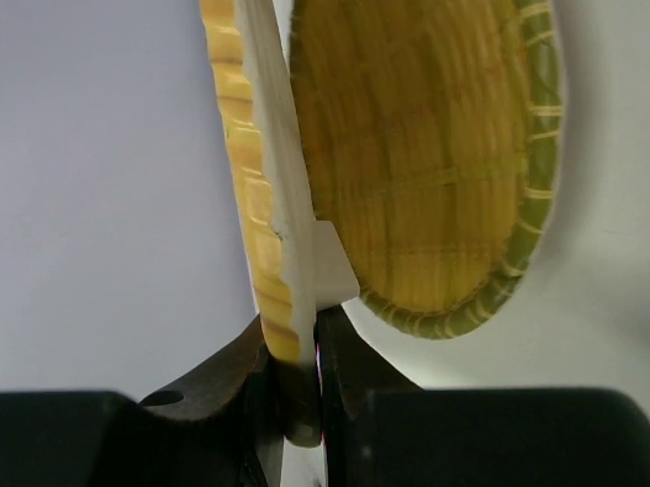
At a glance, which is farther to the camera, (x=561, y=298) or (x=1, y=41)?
(x=1, y=41)

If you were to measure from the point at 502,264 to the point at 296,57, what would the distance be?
0.520 feet

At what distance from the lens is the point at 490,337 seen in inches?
7.30

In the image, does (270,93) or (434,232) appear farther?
(434,232)

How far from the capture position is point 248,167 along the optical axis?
93mm

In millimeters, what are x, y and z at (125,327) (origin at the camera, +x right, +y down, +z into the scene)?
(-226, 95, 550)

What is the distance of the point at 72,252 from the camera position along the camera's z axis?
0.51 m

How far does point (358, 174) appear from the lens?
0.764 feet

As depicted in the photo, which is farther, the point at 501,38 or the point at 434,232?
the point at 434,232

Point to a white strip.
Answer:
(297,189)

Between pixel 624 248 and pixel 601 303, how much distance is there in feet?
0.06

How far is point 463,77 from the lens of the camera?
0.496 feet

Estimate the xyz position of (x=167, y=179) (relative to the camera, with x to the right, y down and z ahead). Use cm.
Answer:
(-17.2, -7.0, 52.9)

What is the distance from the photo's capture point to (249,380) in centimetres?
8.3

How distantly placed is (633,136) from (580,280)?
0.143 ft

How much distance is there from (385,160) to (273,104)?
0.394 ft

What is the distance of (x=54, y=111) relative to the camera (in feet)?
1.55

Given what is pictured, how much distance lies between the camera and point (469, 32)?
0.14m
